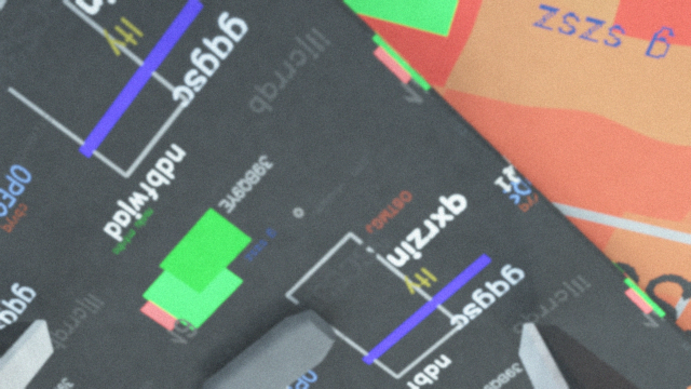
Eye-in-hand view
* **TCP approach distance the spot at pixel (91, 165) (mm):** 5
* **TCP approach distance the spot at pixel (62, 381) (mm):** 6
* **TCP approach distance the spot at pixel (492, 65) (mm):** 14
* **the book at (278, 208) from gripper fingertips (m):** 0.03
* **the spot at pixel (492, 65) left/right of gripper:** right
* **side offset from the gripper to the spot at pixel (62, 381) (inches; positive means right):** -2
